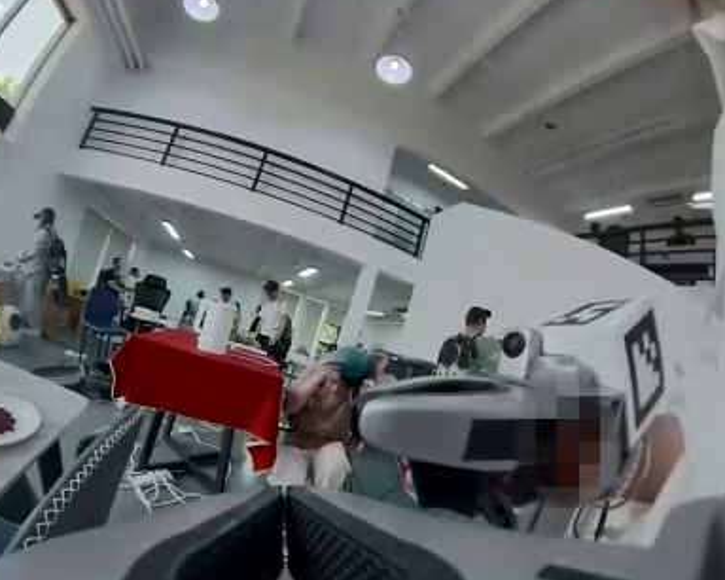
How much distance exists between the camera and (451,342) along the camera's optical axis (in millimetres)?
2690

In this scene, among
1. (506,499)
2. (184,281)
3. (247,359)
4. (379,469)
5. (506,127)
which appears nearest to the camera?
(506,499)

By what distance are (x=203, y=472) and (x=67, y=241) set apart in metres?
5.280

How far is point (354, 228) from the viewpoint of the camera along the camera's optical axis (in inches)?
193.78

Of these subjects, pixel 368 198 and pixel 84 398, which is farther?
pixel 368 198

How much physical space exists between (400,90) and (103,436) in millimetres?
6988

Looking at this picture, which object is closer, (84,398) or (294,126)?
(84,398)

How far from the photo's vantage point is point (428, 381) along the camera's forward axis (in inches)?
7.23

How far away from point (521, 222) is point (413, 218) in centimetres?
249.7

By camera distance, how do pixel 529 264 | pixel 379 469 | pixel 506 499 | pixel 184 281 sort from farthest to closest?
pixel 184 281 > pixel 529 264 > pixel 379 469 > pixel 506 499

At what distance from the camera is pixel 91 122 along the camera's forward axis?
325.0cm

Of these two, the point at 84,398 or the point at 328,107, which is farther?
the point at 328,107

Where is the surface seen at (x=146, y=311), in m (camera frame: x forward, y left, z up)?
(2.325, 2.133, -0.148)

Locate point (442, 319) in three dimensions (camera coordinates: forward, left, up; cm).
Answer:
(425.2, -116.2, -40.5)

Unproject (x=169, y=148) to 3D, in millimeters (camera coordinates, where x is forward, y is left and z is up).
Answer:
(3810, 2922, 2452)

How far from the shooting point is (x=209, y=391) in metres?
1.039

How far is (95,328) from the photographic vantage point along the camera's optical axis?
2.161m

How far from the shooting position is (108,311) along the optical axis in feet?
7.661

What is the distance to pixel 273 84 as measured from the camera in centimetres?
465.3

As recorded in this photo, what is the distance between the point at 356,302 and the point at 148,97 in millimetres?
5153

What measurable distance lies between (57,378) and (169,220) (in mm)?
4666

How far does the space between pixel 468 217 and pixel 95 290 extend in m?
5.096

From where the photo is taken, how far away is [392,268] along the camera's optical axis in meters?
5.145
